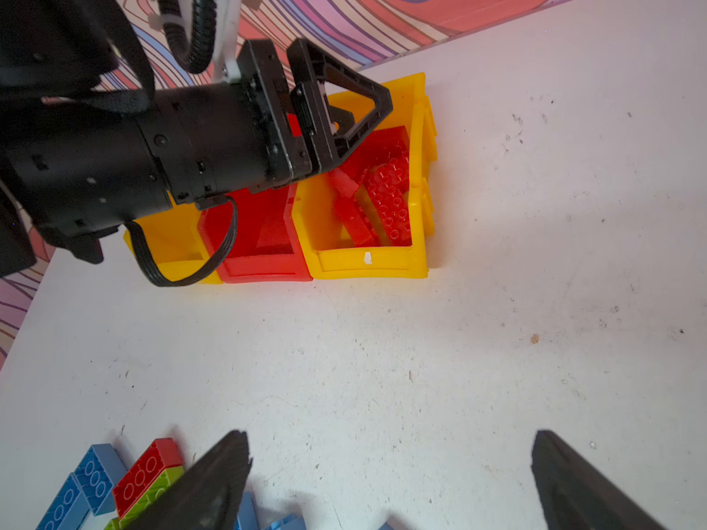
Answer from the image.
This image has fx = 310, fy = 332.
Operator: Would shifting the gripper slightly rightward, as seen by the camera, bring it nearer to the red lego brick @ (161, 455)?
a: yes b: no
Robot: b
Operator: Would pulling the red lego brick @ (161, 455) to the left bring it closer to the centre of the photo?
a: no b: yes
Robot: a
